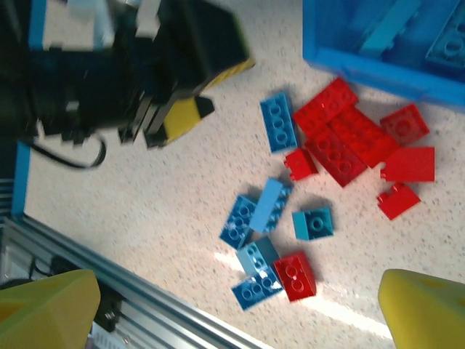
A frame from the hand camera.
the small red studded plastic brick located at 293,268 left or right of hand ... Right.
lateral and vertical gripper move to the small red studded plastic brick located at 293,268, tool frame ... Right: 2.5 in, then down: 6.3 in.
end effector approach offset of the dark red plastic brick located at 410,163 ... 6.5 in.
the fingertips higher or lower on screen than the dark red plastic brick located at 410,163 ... Lower.
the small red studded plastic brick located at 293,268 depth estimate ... 12.5 in.
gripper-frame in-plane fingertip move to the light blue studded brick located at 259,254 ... Right: 1.0 in, then down: 5.8 in.
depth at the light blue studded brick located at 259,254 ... 12.5 in.
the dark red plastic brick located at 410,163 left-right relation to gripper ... Right.
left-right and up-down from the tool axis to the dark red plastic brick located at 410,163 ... Right: 6.2 in, then down: 1.2 in.
